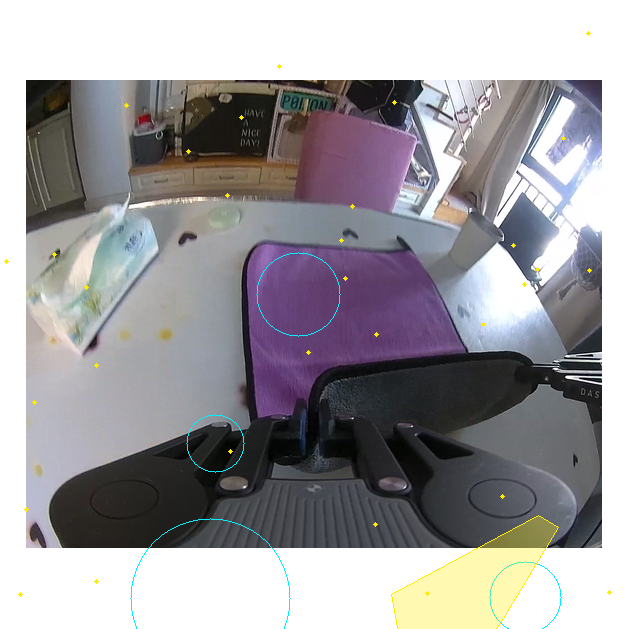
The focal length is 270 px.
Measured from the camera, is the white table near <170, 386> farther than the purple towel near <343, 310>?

nope

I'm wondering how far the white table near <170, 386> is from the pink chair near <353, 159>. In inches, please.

roughly 67.3 inches

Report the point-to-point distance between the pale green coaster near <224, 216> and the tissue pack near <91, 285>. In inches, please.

They're about 8.7 inches apart.

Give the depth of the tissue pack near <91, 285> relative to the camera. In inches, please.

Somewhere near 7.8 inches.

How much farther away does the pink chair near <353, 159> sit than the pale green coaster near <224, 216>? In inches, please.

Around 40.8 inches, I think.

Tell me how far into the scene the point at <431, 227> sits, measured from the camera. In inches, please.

That's 20.0 inches.

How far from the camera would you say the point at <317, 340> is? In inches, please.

Somewhere near 11.3 inches.

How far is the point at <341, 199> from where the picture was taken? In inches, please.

Close to 63.8 inches.

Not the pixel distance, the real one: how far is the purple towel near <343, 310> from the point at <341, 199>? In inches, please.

Around 63.4 inches, point to point.

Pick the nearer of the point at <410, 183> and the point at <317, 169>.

The point at <317, 169> is nearer the lens.

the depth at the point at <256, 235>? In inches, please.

14.2 inches, roughly.

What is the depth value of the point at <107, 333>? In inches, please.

I'd estimate 9.2 inches.

